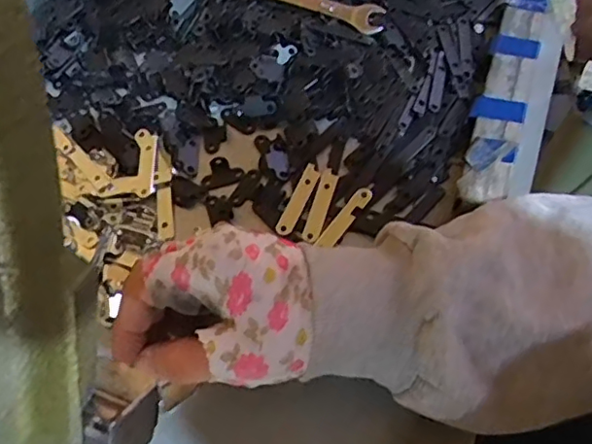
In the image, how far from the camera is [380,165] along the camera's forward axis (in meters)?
0.39

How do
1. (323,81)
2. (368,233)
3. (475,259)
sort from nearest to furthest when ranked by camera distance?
(475,259), (368,233), (323,81)

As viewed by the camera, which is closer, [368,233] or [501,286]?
[501,286]

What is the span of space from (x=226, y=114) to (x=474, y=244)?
0.21 metres

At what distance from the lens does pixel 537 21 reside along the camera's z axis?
416 mm

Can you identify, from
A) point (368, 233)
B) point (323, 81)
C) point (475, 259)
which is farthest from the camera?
point (323, 81)

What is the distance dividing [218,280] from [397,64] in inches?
9.39

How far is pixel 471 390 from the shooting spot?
275 mm

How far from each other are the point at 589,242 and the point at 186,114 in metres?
0.27

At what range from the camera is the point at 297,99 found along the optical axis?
0.41 m

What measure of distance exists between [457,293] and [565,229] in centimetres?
7.8

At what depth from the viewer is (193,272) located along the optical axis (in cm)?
26.7

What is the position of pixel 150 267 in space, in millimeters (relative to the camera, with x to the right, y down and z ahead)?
(-67, 21, 272)

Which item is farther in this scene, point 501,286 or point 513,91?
point 513,91

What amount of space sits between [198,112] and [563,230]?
0.823ft

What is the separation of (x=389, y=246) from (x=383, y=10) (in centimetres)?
22.4

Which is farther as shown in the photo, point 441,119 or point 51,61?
point 51,61

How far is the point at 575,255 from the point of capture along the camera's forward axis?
288mm

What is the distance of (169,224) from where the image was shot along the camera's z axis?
0.38 m

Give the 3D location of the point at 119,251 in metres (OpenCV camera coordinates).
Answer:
(-0.112, 0.018, 0.376)

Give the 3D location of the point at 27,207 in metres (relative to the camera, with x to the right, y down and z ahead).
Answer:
(-0.045, -0.002, 0.100)

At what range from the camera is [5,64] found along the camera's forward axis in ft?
0.28

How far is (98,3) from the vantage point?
1.530ft
